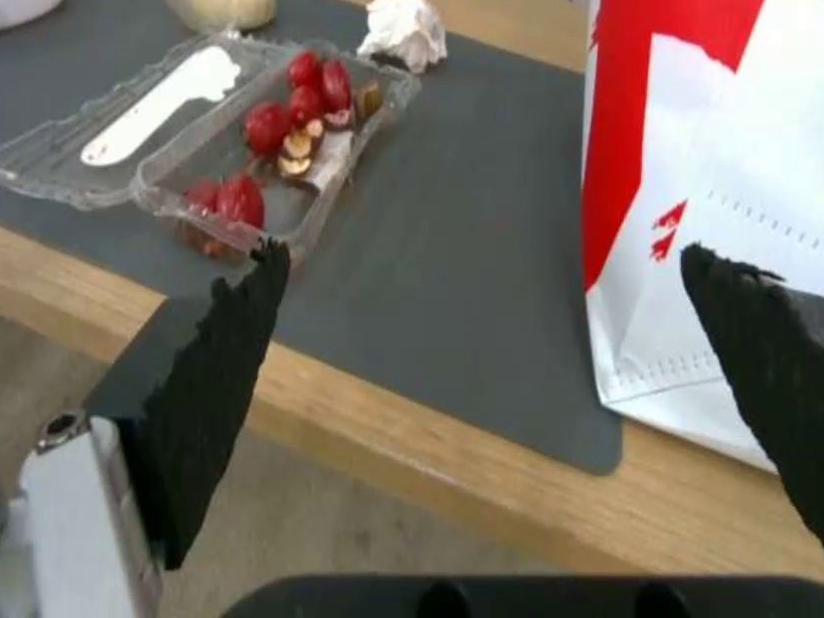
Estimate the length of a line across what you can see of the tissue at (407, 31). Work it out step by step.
Actual span ≈ 7.8 cm
Endpoints: (368, 23), (445, 40)
Apparent span = √((445 − 368)² + (40 − 23)²) = 79 px
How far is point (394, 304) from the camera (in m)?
0.269
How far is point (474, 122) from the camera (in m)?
0.418
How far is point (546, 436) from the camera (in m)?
0.231
